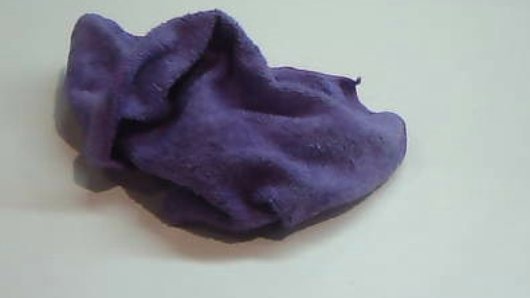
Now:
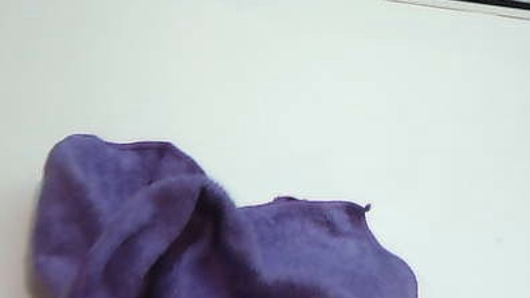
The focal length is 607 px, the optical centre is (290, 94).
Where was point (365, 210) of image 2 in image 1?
[356, 83]
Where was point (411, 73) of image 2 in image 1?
[389, 8]
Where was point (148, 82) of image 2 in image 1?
[154, 9]
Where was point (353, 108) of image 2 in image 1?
[340, 29]
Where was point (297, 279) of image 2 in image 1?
[302, 90]
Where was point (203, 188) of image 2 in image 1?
[218, 17]
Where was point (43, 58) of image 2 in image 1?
out of view
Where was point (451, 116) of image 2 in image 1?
[427, 35]
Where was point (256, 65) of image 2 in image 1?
[251, 0]
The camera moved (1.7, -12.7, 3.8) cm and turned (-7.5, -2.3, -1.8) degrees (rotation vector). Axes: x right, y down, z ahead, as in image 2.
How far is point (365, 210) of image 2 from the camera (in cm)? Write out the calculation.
Same point in image 1: (356, 83)
Lens distortion: small
Without the rotation = (356, 83) rotated by (7.5, 2.3, 1.8) degrees = (383, 5)
Disparity in y = 5 - 210 = -205 px
Pixels from centre = 5 - 94 = -89 px
Depth = (focal length * move down - pixels from centre * move ahead) / disparity = (607 * (-12.7) - (-89) * 3.8) / (-205) = (-7708.9 - (-338.2)) / (-205) = -7370.7 / (-205) = 36.0 cm
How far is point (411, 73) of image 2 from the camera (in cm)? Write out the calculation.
Same point in image 1: (389, 8)
Lens distortion: small
Without the rotation = (389, 8) rotated by (7.5, 2.3, 1.8) degrees = (421, -72)
Disparity in y = -72 - 73 = -145 px
Pixels from centre = -72 - 94 = -166 px
Depth = (focal length * move down - pixels from centre * move ahead) / disparity = (607 * (-12.7) - (-166) * 3.8) / (-145) = (-7708.9 - (-630.8)) / (-145) = -7078.1 / (-145) = 48.8 cm
